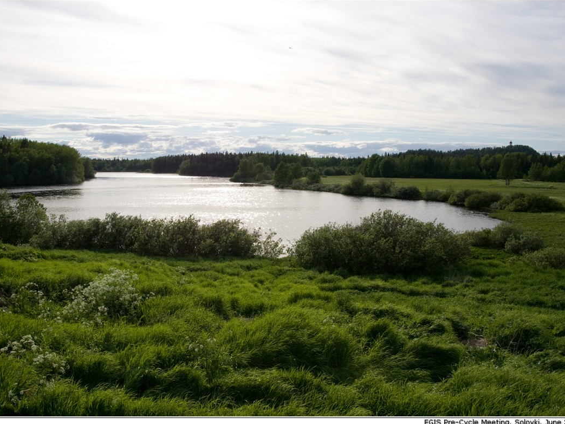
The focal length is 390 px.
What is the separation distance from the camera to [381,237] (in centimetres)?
1346

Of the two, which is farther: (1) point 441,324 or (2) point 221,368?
(1) point 441,324

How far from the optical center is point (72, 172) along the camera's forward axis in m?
12.6

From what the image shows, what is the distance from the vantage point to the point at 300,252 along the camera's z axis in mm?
14034

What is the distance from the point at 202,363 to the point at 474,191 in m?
18.6

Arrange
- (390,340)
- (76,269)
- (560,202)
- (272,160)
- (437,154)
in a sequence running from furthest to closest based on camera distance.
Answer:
1. (272,160)
2. (437,154)
3. (560,202)
4. (76,269)
5. (390,340)

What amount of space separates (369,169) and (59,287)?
1672cm

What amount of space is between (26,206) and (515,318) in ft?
57.6

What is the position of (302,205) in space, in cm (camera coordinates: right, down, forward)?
(108, -35, 2133)

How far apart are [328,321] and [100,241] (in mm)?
13488

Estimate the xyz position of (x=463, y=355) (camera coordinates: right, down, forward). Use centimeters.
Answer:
(254, 202, 560)

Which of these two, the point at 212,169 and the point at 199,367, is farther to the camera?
the point at 212,169

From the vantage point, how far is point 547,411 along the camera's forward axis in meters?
4.09

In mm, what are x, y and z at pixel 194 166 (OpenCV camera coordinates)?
(-3955, -2026, 17347)

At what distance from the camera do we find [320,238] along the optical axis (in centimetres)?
1340

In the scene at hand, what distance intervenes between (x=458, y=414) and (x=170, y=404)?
283 cm

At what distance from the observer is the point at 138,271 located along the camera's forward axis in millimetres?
9707

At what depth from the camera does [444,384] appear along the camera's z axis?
4585 mm

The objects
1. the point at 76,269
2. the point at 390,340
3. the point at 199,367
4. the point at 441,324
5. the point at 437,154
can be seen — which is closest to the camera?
the point at 199,367

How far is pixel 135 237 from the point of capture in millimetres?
16070

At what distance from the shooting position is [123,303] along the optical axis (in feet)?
19.5

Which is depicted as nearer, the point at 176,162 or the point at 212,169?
the point at 176,162

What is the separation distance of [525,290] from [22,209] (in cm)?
1842
